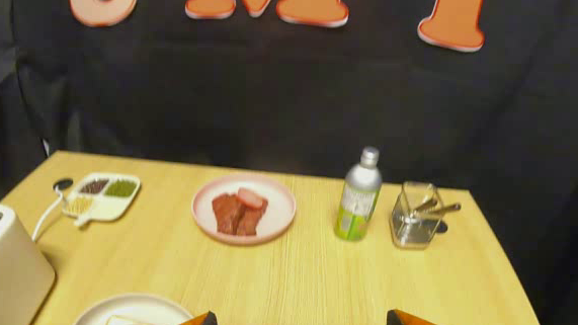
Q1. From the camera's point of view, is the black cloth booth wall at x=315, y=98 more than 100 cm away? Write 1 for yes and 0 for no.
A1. 0

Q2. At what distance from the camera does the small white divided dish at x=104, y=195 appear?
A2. 62.9 cm

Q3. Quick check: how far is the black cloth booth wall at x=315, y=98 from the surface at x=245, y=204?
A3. 31.3 cm

